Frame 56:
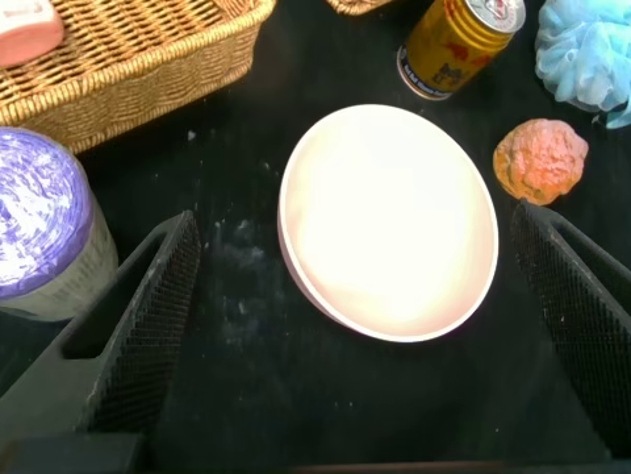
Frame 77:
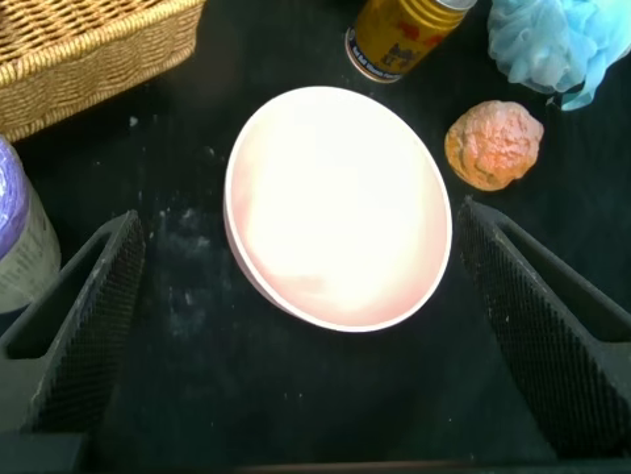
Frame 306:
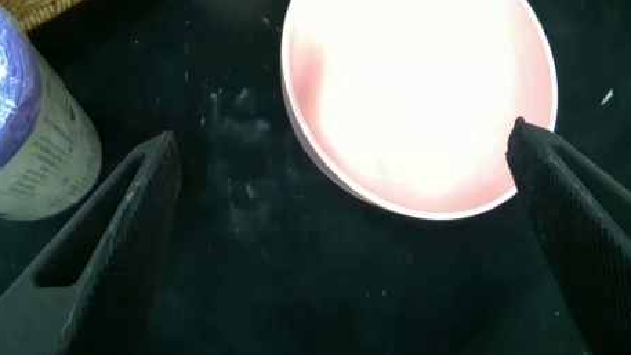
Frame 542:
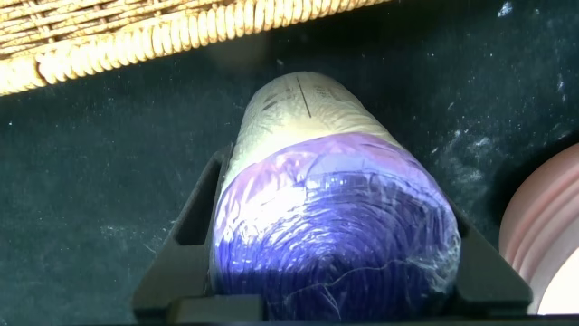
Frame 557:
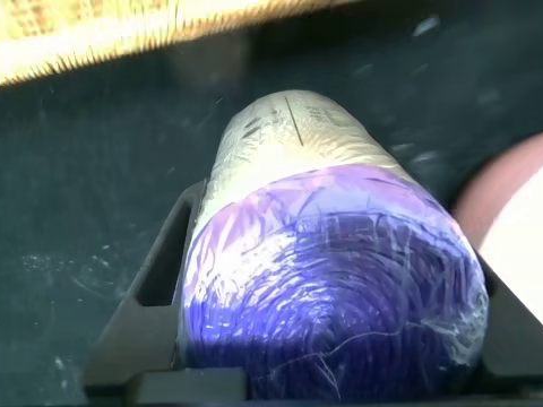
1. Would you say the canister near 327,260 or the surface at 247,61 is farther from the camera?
The surface at 247,61.
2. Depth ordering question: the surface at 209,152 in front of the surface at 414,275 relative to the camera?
No.
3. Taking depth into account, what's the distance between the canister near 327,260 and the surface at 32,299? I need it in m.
About 0.239 m.
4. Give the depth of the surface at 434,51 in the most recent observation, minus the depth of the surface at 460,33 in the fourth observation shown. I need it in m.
0.054 m.
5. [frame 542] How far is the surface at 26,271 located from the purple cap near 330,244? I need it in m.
About 0.249 m.
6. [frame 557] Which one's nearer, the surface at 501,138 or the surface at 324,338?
The surface at 324,338.
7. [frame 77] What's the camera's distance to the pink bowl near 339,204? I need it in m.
About 0.315 m.
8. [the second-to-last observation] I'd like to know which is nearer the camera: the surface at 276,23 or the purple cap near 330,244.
The purple cap near 330,244.
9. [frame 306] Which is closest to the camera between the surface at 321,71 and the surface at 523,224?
The surface at 321,71.
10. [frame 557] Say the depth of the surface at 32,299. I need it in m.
About 0.230 m.
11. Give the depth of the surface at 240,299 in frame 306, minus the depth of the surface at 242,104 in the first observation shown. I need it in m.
-0.076 m.
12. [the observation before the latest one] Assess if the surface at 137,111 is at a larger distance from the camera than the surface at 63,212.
No.
